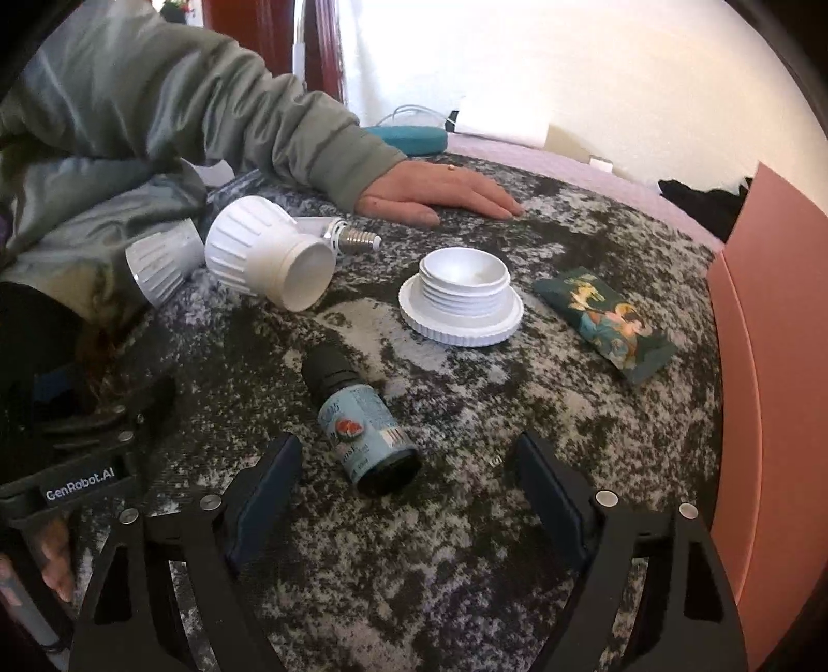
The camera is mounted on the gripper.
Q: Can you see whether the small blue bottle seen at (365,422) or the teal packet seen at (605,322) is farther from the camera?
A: The teal packet.
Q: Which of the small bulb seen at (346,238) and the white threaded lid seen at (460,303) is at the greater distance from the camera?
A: The small bulb.
